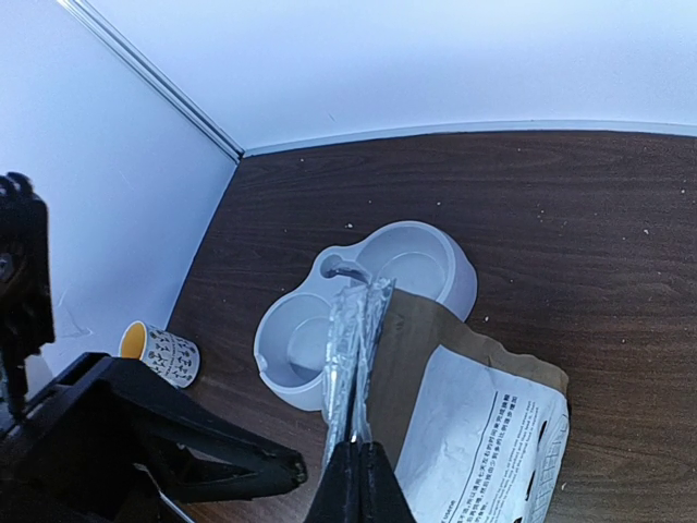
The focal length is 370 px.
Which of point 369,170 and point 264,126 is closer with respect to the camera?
point 369,170

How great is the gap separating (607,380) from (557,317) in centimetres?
9.1

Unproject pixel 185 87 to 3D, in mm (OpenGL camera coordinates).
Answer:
(-358, 364, -672)

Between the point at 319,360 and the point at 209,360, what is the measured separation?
8.83 inches

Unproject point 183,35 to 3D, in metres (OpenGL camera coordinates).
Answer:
(-0.309, 0.405, -0.535)

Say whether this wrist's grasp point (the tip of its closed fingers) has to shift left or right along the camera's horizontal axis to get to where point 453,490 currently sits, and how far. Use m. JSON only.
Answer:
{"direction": "right", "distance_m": 0.043}

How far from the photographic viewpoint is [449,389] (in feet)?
0.460

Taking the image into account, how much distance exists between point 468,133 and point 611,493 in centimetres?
51.5

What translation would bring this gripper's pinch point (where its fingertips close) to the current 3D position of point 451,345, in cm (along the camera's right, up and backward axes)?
(3.7, 2.0, -5.0)

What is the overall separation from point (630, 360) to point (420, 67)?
1.530 feet

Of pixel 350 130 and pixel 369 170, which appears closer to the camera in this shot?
pixel 369 170

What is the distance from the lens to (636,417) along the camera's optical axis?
271mm

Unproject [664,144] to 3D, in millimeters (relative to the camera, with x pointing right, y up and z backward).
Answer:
(427, 158, -364)

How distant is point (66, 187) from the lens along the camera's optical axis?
53.0 centimetres

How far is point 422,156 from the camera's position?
55.5cm

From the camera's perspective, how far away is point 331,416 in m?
0.096

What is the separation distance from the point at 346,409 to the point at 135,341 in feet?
1.903

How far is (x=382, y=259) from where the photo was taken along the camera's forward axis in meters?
0.474

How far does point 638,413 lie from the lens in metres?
0.272

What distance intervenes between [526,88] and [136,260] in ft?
2.515

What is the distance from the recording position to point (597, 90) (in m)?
0.397

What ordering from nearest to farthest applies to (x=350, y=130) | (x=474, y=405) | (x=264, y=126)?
(x=474, y=405), (x=350, y=130), (x=264, y=126)

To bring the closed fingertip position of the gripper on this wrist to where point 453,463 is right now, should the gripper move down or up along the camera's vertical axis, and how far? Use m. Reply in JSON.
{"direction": "down", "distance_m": 0.034}

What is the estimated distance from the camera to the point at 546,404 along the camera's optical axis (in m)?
0.163

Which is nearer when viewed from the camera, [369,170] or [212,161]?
[369,170]

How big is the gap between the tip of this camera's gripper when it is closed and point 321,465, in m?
0.375

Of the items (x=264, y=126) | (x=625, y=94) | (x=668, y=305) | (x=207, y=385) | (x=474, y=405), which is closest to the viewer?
(x=474, y=405)
